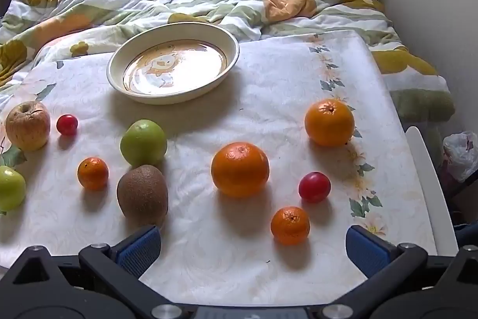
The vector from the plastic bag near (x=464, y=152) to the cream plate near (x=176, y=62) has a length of 0.76 meters.
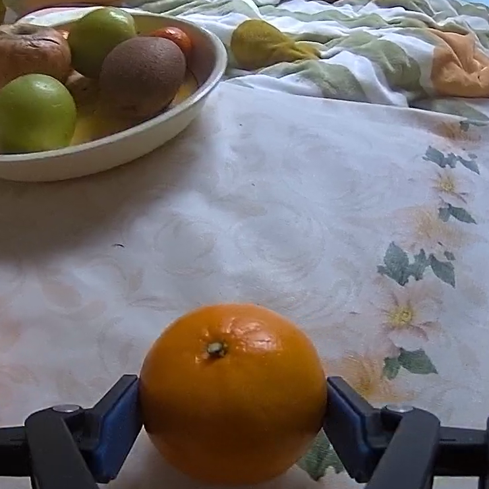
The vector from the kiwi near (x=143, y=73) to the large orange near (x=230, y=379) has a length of 0.21 meters.
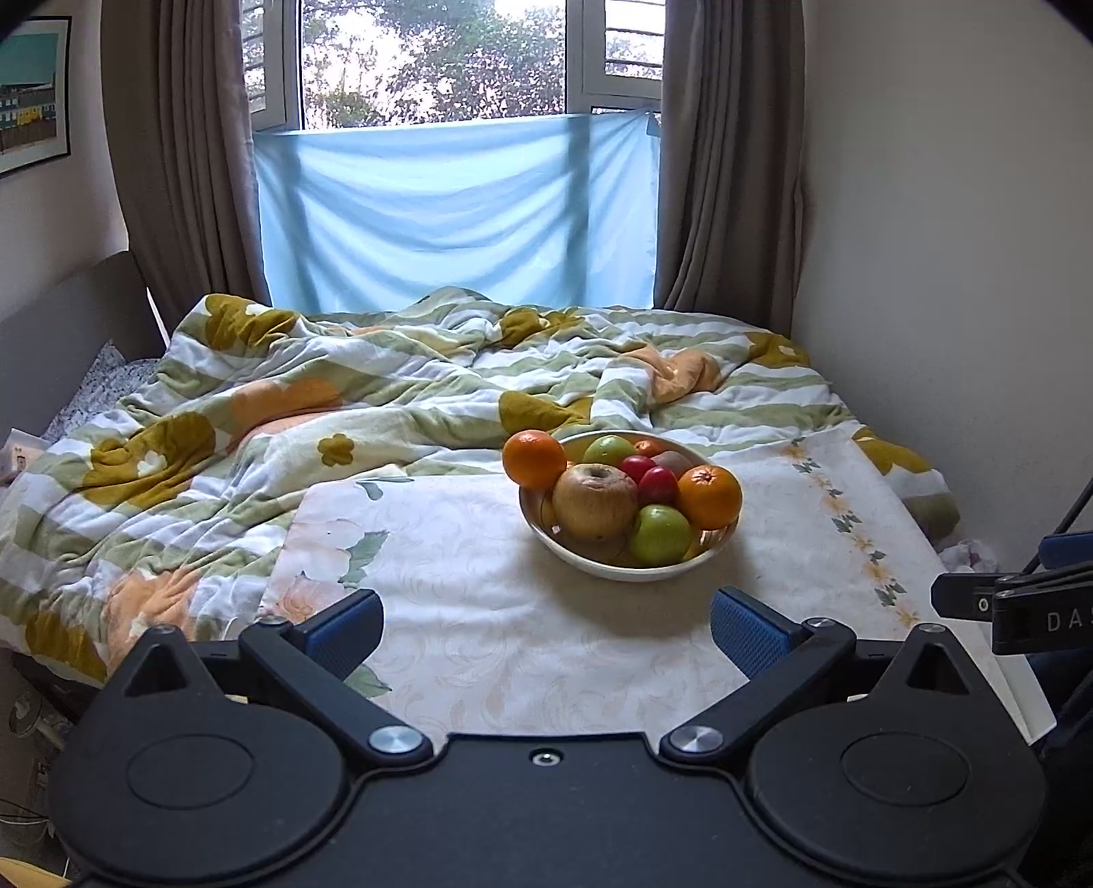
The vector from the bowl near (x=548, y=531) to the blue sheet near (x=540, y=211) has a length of 1.32 meters.
